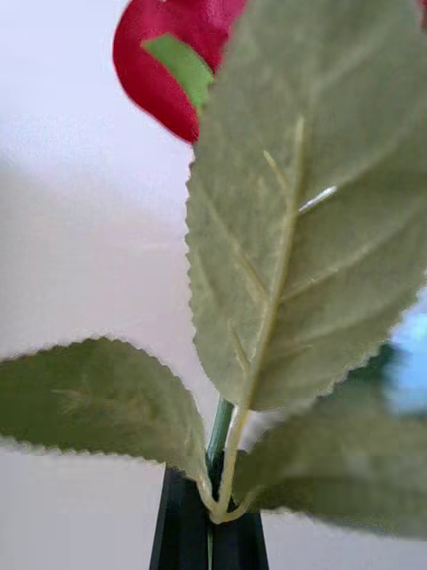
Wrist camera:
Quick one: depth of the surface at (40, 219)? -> 20.1 cm.
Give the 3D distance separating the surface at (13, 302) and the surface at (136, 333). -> 8.0 cm.
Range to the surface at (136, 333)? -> 20.0 cm.
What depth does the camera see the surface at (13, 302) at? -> 21.1 cm.
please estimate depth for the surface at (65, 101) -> 18.9 cm.
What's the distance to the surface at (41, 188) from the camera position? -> 19.8 cm.
